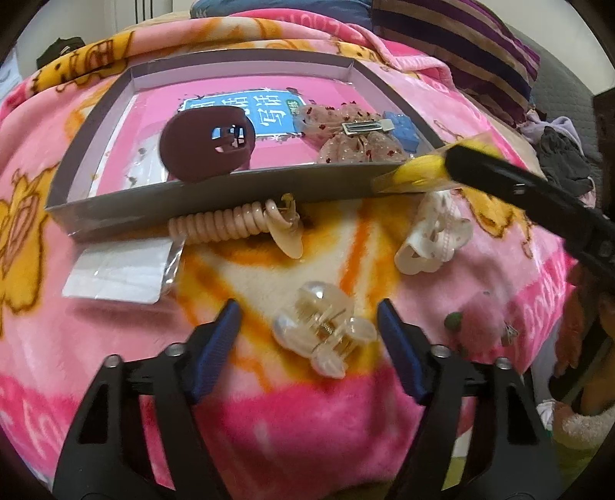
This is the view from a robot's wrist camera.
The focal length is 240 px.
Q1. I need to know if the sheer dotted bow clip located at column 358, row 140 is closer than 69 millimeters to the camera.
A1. nope

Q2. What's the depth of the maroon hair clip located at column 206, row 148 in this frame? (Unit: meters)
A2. 0.09 meters

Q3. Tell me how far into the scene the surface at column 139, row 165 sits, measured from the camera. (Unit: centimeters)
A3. 13 centimeters

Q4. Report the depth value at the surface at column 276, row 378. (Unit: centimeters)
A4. 10 centimeters

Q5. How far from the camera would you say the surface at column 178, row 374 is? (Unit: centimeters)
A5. 6 centimeters

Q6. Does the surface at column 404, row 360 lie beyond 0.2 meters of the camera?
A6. nope

